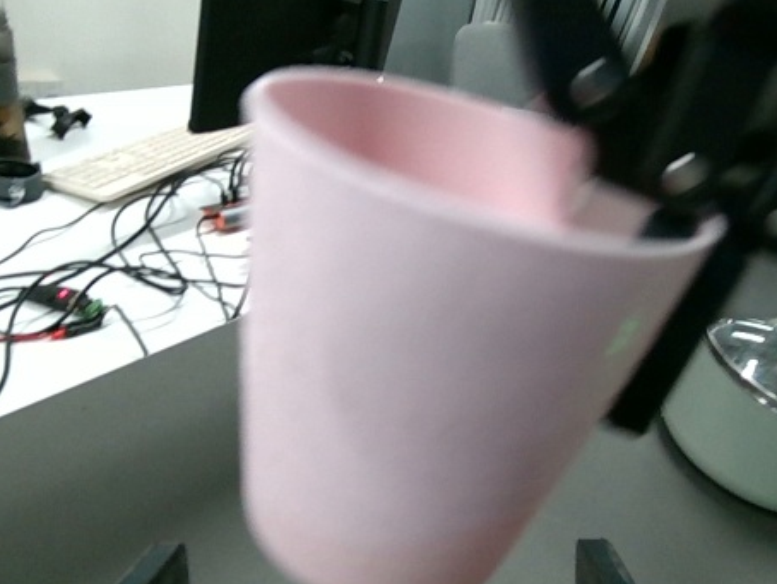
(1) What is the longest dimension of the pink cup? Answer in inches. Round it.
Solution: Roughly 5 inches.
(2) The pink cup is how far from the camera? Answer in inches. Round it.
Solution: Roughly 4 inches.
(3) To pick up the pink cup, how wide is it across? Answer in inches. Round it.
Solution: Roughly 3 inches.
